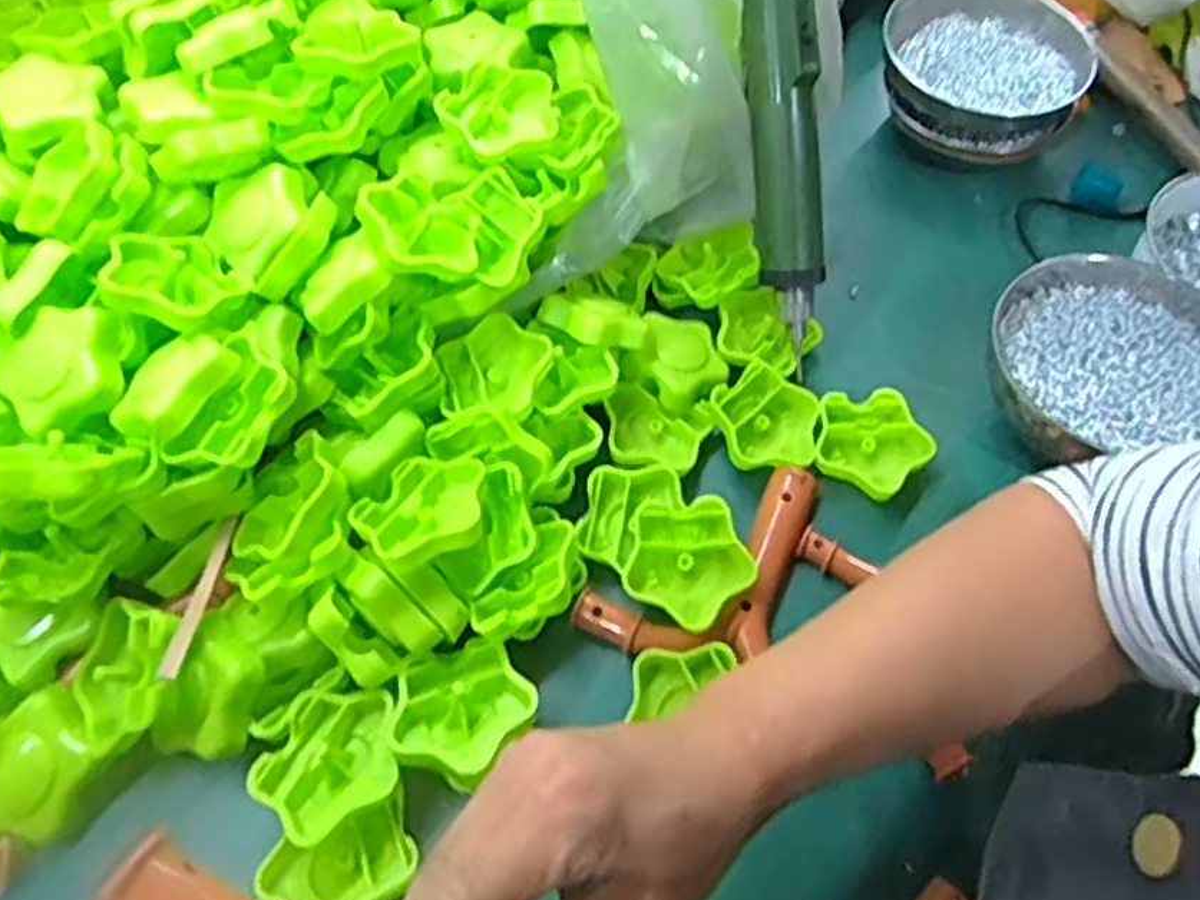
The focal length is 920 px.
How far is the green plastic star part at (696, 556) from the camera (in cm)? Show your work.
Endpoints: (619, 572), (756, 572)
Actual size ≈ 7.6 cm
Size in pixels = 756 - 619 = 137 px
Distance from the camera = focal length × actual size / size in pixels = 920 × 7.6 / 137 = 51.0 cm
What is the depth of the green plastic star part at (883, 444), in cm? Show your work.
Endpoints: (816, 446), (937, 446)
Actual size ≈ 7.4 cm
Size in pixels = 937 - 816 = 121 px
Distance from the camera = focal length × actual size / size in pixels = 920 × 7.4 / 121 = 56.3 cm
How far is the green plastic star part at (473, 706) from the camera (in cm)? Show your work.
Endpoints: (505, 646), (398, 762)
Actual size ≈ 7.8 cm
Size in pixels = √((505 - 398)² + (762 - 646)²) = 158 px
Distance from the camera = focal length × actual size / size in pixels = 920 × 7.8 / 158 = 45.4 cm
